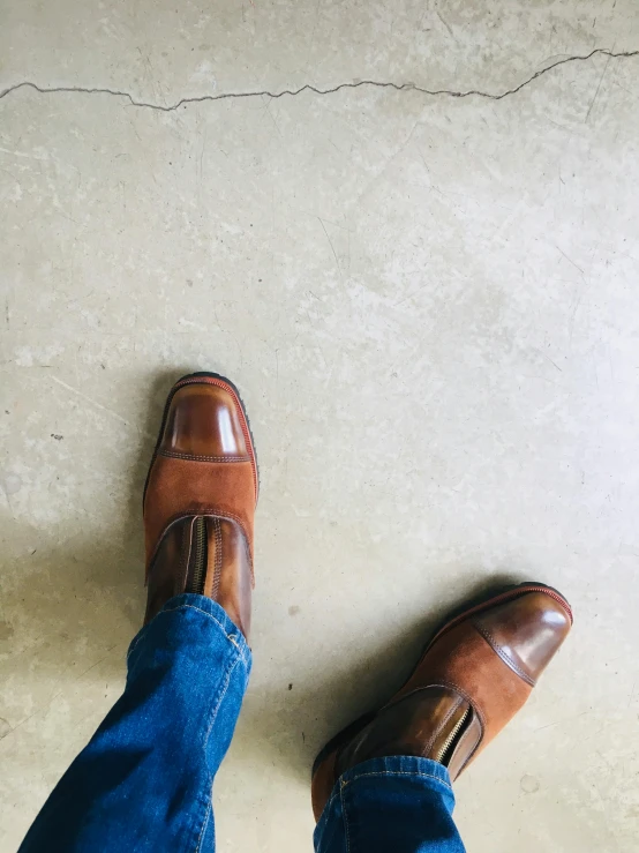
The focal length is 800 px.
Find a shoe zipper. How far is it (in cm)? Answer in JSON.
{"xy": [198, 556], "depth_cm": 67.1}
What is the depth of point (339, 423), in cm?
72.5
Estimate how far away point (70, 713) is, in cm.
71.9
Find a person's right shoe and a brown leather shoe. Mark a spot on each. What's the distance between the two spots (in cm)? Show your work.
Person's right shoe: at (457, 687), depth ≈ 70.7 cm
Brown leather shoe: at (202, 500), depth ≈ 71.1 cm
Difference across the image ≈ 28.0 cm
Depth difference = 71.1 - 70.7 = 0.4 cm
Total distance = √(difference across the image² + depth difference²) = √(28.0² + 0.4²) = 28.0 cm
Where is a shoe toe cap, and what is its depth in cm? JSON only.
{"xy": [526, 631], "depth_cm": 72.4}
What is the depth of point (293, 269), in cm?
71.3
